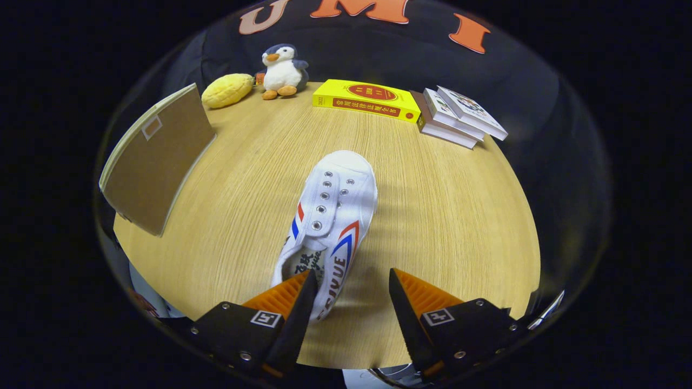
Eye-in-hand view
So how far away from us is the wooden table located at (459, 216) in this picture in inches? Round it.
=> 10 inches
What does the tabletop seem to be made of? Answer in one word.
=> Wood
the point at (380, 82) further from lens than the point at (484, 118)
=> yes
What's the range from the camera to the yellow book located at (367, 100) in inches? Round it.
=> 14 inches
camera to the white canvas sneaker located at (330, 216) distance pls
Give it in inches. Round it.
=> 7 inches
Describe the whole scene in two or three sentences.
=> A white shoe with red and blue stripes sits on a light wood-grain table, just in front of a gripper with black and orange fingers. Behind it are a bumpy yellow object, a plush penguin, a thick yellow book and a small stack of other books, with a brownish panel-like object standing on the left. Large orange and pale letters hang on a dark backdrop, and the round fisheye view is surrounded by black.
